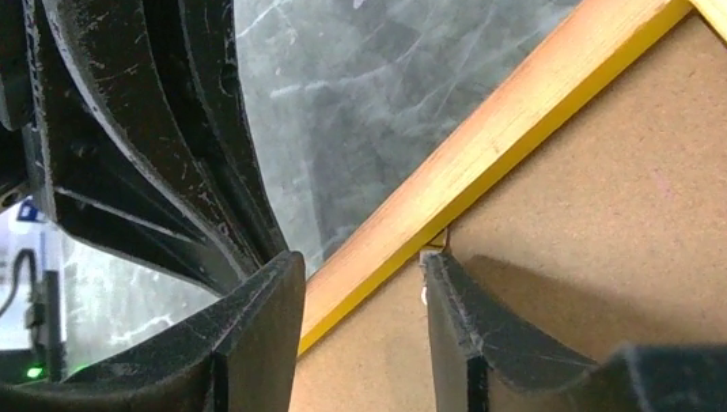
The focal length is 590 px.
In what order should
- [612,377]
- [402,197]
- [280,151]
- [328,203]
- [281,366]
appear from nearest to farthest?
[612,377] → [281,366] → [402,197] → [328,203] → [280,151]

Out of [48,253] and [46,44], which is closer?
[46,44]

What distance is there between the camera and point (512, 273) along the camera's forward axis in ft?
0.479

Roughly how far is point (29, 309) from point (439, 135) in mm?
520

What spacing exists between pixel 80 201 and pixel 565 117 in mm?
148

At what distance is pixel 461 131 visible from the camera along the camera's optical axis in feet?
0.507

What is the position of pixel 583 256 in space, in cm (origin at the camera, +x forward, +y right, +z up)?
(13.2, 5.0, -1.1)

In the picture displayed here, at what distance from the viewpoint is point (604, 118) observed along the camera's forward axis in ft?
0.420

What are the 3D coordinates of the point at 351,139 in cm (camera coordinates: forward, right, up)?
(21.2, -0.4, 2.4)

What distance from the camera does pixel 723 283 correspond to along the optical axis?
10.9 cm

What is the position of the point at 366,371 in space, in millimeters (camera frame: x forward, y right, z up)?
(187, 1, -52)

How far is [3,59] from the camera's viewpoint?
0.436 ft

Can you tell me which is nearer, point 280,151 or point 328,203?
point 328,203

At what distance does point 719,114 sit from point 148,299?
12.91 inches

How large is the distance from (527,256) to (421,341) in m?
0.045

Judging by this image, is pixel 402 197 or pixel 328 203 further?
pixel 328 203

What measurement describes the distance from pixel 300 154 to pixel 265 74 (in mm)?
55

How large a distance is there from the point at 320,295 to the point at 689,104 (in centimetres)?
12.3

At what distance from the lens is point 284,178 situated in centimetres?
24.8

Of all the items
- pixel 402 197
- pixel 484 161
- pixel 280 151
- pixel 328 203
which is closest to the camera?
pixel 484 161

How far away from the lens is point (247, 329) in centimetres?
9.4

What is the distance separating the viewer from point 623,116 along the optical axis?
125mm

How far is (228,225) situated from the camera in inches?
6.95
